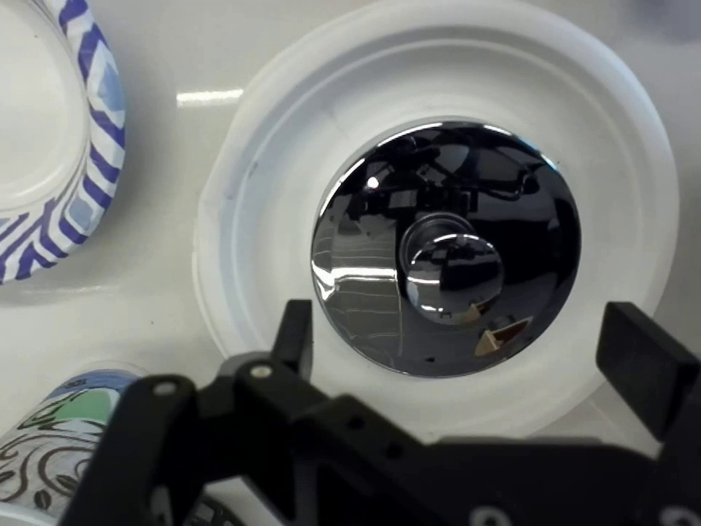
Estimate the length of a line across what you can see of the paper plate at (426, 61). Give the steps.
Physical span ~ 21.4 cm
Edge pixels: (235, 118), (659, 298)
Span in the image = sqrt((659 - 235)**2 + (298 - 118)**2) = 461 px
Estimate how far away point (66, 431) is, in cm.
22.1
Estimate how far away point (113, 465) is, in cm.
8.7
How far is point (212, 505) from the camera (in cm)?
31.5
